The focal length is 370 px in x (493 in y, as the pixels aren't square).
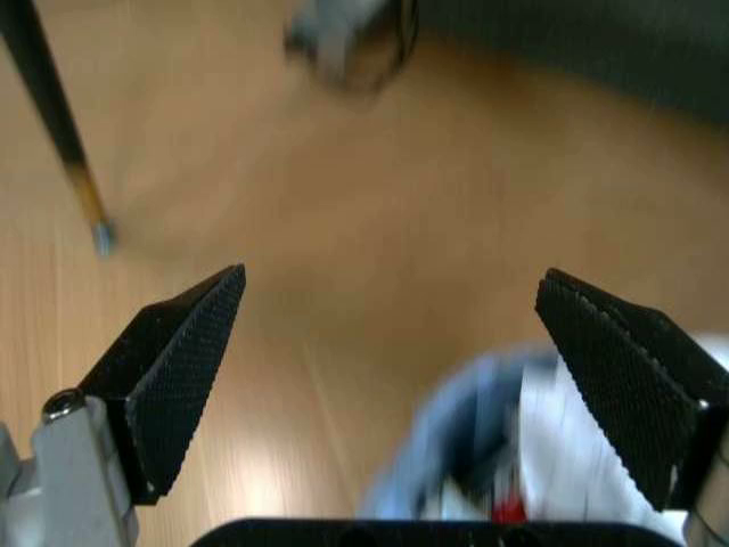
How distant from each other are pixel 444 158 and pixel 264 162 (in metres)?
0.31

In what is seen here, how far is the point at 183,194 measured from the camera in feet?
1.96

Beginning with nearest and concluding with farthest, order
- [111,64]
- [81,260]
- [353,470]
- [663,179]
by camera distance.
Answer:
1. [353,470]
2. [81,260]
3. [663,179]
4. [111,64]

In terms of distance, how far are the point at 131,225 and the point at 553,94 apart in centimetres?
79.0

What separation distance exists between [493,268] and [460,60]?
1.343ft

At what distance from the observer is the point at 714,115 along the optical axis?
660mm

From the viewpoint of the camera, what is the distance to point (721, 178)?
626 mm

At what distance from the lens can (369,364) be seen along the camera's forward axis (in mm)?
480

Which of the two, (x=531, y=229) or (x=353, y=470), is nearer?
(x=353, y=470)

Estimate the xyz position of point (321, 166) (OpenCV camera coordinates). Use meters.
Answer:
(-0.066, -0.140, 0.633)

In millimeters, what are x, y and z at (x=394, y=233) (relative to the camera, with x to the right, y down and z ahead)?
(53, -50, 574)

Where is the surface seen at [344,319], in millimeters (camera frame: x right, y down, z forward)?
(-21, 44, 506)

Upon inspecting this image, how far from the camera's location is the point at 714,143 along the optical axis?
0.67 metres

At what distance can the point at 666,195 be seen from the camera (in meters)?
0.61

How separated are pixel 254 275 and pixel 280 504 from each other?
0.776 ft

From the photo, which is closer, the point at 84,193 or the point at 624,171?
the point at 84,193

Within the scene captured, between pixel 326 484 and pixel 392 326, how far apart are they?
173mm

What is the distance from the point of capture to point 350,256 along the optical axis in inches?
21.69

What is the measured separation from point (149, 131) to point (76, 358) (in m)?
0.34

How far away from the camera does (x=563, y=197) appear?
61.2cm

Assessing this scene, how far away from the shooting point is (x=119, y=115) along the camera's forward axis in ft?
2.27

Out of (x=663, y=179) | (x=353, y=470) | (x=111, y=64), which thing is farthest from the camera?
(x=111, y=64)

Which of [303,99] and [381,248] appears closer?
[381,248]
